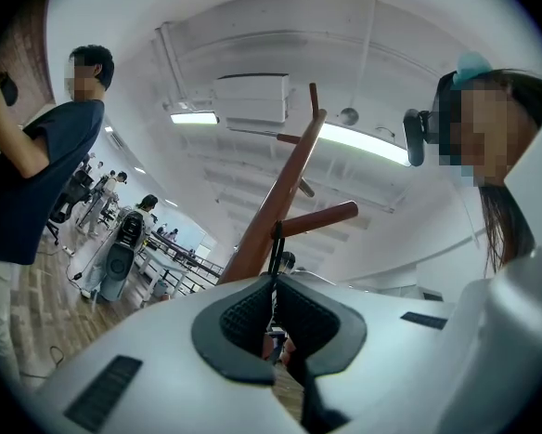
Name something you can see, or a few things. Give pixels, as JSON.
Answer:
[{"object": "thin black strap", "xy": [274, 251]}, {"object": "peg", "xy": [319, 218]}]

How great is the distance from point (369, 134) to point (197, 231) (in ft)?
20.853

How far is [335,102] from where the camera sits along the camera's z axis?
1379 mm

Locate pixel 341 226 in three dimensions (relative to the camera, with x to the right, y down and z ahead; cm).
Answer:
(206.8, 28.8, 388.1)

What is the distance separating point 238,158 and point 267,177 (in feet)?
2.783

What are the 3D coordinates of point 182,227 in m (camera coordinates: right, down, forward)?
(-3.937, 0.485, 5.631)

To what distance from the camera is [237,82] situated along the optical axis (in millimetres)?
1133

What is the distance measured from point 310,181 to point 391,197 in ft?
5.620

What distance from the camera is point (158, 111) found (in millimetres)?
2060

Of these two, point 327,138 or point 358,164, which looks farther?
point 358,164

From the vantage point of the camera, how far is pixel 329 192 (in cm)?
290.8

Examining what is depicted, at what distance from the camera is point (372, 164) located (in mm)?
1934

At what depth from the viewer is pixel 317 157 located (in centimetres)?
228.7

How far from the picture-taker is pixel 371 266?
2.807m

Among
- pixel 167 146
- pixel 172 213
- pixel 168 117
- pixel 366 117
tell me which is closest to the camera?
pixel 366 117

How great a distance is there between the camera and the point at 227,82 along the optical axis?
1.152 meters

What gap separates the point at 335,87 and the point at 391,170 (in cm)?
158.5

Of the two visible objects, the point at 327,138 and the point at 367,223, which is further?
the point at 367,223
